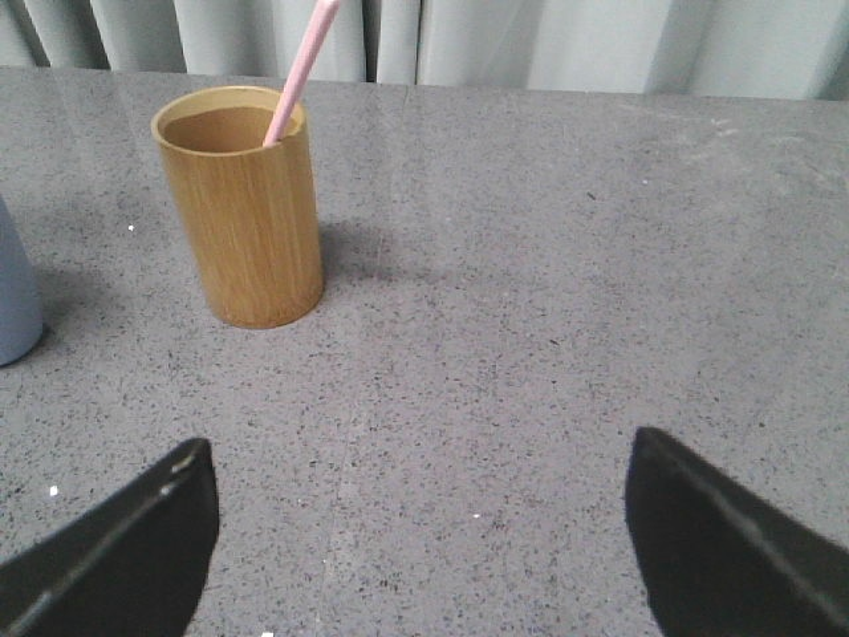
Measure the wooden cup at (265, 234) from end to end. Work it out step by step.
Real size ≈ 14.7 cm
Edges: (217, 87), (294, 321)
Size in the image = sqrt((294 - 217)^2 + (321 - 87)^2) = 246 px
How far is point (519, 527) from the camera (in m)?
0.327
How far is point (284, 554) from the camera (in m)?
0.315
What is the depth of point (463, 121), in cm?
62.7
